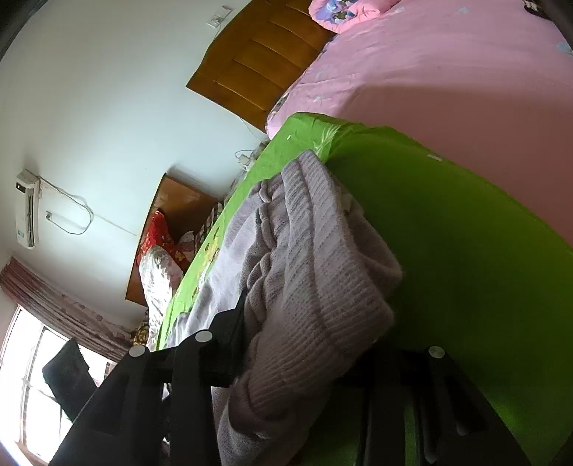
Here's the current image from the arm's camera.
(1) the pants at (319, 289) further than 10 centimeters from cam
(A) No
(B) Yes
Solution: (A) No
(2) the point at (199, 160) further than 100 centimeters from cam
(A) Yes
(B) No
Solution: (A) Yes
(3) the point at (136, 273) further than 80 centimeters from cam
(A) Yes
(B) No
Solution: (A) Yes
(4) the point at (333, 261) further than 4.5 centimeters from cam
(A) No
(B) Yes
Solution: (B) Yes
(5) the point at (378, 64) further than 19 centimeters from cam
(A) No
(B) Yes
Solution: (B) Yes
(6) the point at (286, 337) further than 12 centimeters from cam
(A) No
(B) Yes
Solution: (A) No
